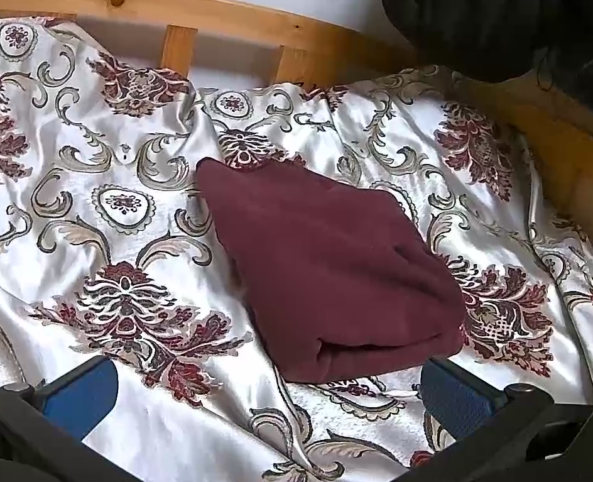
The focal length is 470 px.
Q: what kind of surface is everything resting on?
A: a shiny white fabric with ornate floral patterns
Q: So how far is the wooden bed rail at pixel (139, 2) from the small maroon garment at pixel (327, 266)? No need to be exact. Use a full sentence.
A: A straight line from the wooden bed rail at pixel (139, 2) to the small maroon garment at pixel (327, 266) would be 0.48 m long.
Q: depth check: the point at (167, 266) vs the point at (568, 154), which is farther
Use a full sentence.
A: Comparing the point at (167, 266) with the point at (568, 154), the object at greater depth is the point at (568, 154).
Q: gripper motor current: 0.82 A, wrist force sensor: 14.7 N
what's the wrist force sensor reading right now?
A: the wrist force sensor reads 14.7 N.
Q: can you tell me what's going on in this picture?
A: a folded maroon cloth is lying on shiny patterned fabric, with two blue-padded gripper fingers reaching in from the bottom and some wooden framing behind.
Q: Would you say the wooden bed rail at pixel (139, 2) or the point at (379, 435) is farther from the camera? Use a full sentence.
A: In this photo, of the wooden bed rail at pixel (139, 2) and the point at (379, 435), the more distant one is the wooden bed rail at pixel (139, 2).
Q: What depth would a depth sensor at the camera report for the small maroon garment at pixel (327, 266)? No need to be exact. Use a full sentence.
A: In camera coordinates, the small maroon garment at pixel (327, 266) has a depth of 0.40 m.
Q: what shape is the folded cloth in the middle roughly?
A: roughly a four-sided diamond
